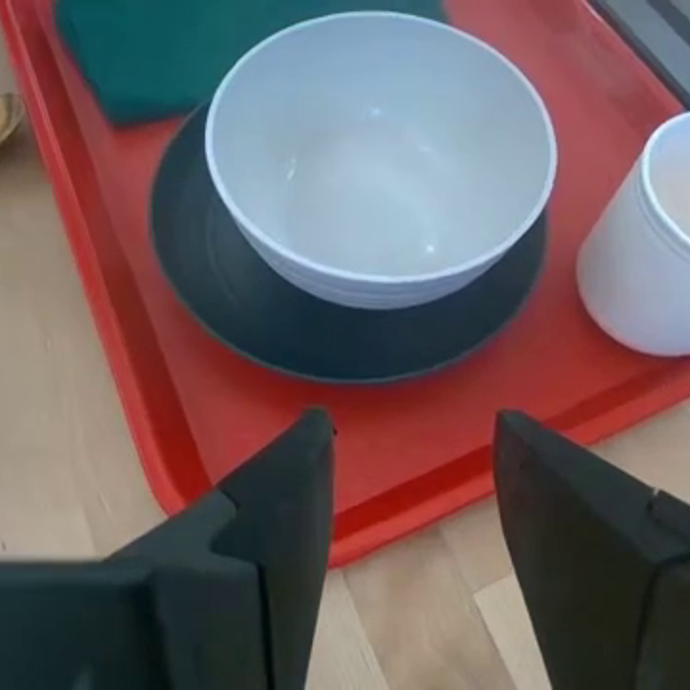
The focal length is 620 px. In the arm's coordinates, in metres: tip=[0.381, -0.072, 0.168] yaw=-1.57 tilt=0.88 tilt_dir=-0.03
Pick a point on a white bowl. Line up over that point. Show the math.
White bowl: at (382, 154)
Going straight down, the gripper lands at: (359, 596)
Gap right in the picture: about 0.009 m
Gap up in the picture: about 0.213 m
Picture right, in the arm's axes = (cos(yaw), sin(yaw)) = (cos(-1.57), sin(-1.57)) = (0.001, -1.000)
Picture up, in the arm's axes = (-sin(yaw), cos(yaw)) = (1.000, 0.001)
Move = gap right * picture right + gap up * picture up = 0.009 * (0.001, -1.000) + 0.213 * (1.000, 0.001) = (0.213, -0.009) m
New position = tip + move = (0.381, -0.072) + (0.213, -0.009) = (0.594, -0.081) m
Distance to move = sqrt(0.213^2 + (-0.009)^2) = 0.213 m
Lined up before moving (within 0.02 m)? 0.213 >= 0.02, so no
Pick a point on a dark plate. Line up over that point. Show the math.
Dark plate: at (313, 338)
Going straight down, the gripper lands at: (359, 596)
Gap right in the picture: about -0.024 m
Gap up in the picture: about 0.107 m
Picture right, in the arm's axes = (cos(yaw), sin(yaw)) = (cos(-1.57), sin(-1.57)) = (0.001, -1.000)
Picture up, in the arm's axes = (-sin(yaw), cos(yaw)) = (1.000, 0.001)
Move = gap right * picture right + gap up * picture up = -0.024 * (0.001, -1.000) + 0.107 * (1.000, 0.001) = (0.107, 0.024) m
New position = tip + move = (0.381, -0.072) + (0.107, 0.024) = (0.488, -0.048) m
Distance to move = sqrt(0.107^2 + 0.024^2) = 0.110 m
Lined up before moving (within 0.02 m)? 0.110 >= 0.02, so no
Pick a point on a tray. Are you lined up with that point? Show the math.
Tray: at (211, 405)
Going straight down, the gripper lands at: (359, 596)
Gap right in the picture: about -0.071 m
Gap up in the picture: about 0.083 m
Picture right, in the arm's axes = (cos(yaw), sin(yaw)) = (cos(-1.57), sin(-1.57)) = (0.001, -1.000)
Picture up, in the arm's axes = (-sin(yaw), cos(yaw)) = (1.000, 0.001)
Move = gap right * picture right + gap up * picture up = -0.071 * (0.001, -1.000) + 0.083 * (1.000, 0.001) = (0.083, 0.071) m
New position = tip + move = (0.381, -0.072) + (0.083, 0.071) = (0.464, -0.001) m
Distance to move = sqrt(0.083^2 + 0.071^2) = 0.109 m
Lined up (within 0.02 m)? 0.109 >= 0.02, so no
